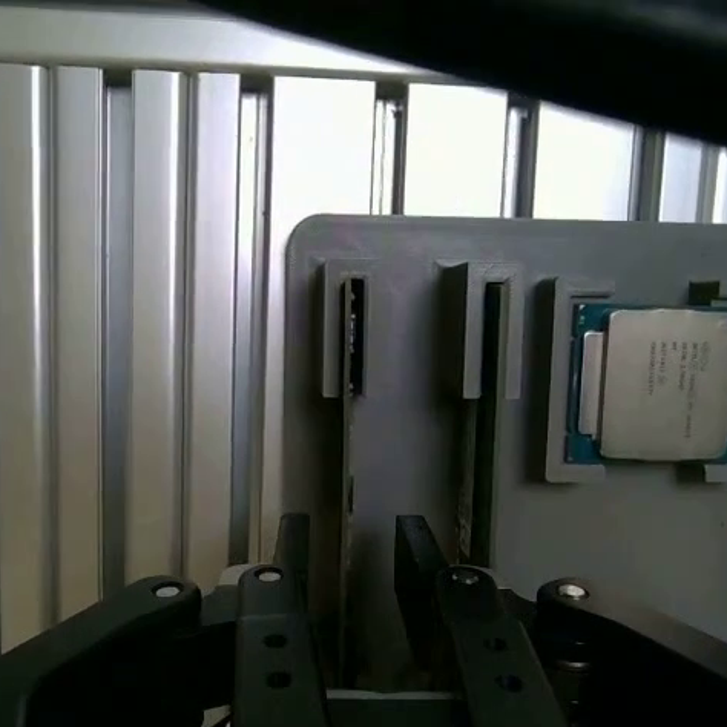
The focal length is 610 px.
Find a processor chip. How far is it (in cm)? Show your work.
Pixel: (671, 359)
Endpoints: (663, 458), (674, 308)
Size in the image = √((674 − 663)² + (458 − 308)²) = 150 px
Real size ≈ 4.2 cm
Distance = focal length × real size / size in the image = 610 × 4.2 / 150 = 17.1 cm
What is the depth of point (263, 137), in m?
0.180
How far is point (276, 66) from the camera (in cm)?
17.6
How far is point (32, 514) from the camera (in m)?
0.184
